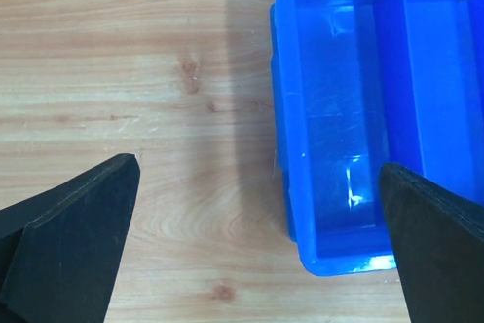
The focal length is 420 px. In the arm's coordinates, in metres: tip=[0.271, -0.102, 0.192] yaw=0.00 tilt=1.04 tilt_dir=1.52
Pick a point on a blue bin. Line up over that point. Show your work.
Blue bin: pixel (467, 62)
Going straight down, the gripper lands at: (240, 177)
Error right in the image: about 0.185 m
Error up in the image: about 0.096 m
Image right, in the arm's axes = (cos(yaw), sin(yaw)) = (cos(0.00), sin(0.00)) = (1.000, 0.000)
Image up, in the arm's axes = (-sin(yaw), cos(yaw)) = (0.000, 1.000)
Move = error right * image right + error up * image up = 0.185 * (1.000, 0.000) + 0.096 * (0.000, 1.000) = (0.185, 0.096) m
New position = tip + move = (0.271, -0.102) + (0.185, 0.096) = (0.456, -0.006) m
Length of the move = sqrt(0.185^2 + 0.096^2) = 0.208 m
Lined up to begin with (within 0.02 m)? 0.208 >= 0.02, so no
